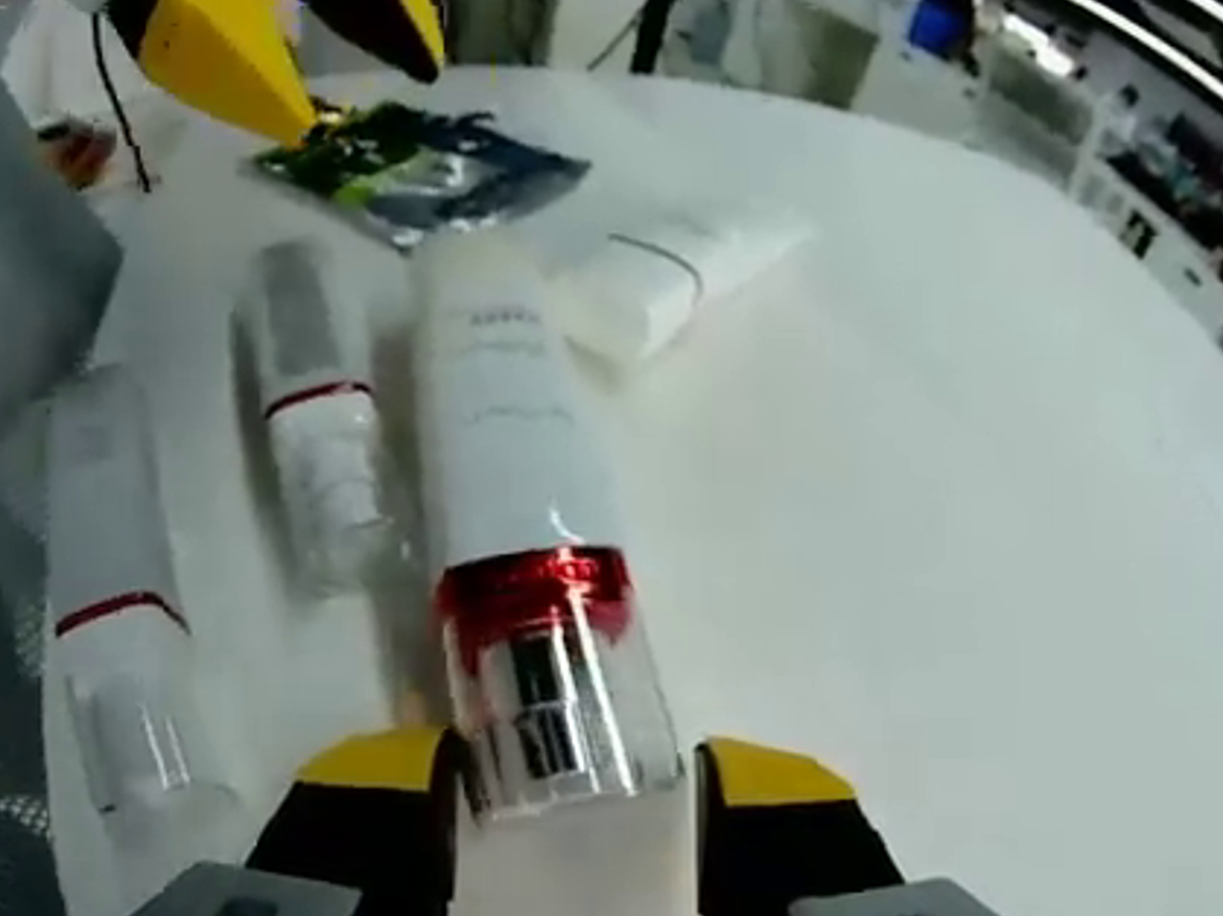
Q: To pick up the large white bottle @ (558, 704), how wide is it across?
A: The true width of the large white bottle @ (558, 704) is 0.037 metres.
Q: Camera-to-large white bottle @ (558, 704) range?
A: In camera coordinates, the large white bottle @ (558, 704) has a depth of 0.097 metres.
